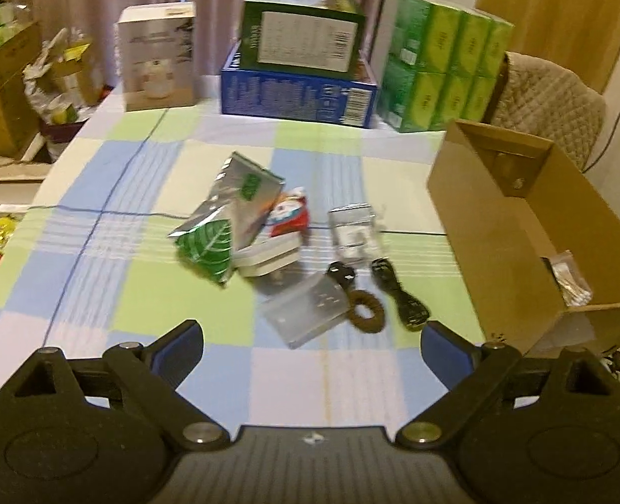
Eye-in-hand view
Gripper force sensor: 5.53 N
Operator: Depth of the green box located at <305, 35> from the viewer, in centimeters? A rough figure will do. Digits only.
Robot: 54
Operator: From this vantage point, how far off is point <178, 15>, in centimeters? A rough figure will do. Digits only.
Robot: 52
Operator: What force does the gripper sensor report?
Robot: The gripper sensor reports a force of 5.53 N.
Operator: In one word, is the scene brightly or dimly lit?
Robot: Brightly
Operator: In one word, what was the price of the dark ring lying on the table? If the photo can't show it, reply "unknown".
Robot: Unknown
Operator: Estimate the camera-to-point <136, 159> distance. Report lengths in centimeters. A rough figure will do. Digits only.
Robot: 53
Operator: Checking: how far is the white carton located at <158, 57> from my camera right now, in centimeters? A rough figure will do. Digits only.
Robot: 56
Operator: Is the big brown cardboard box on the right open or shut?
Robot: Open
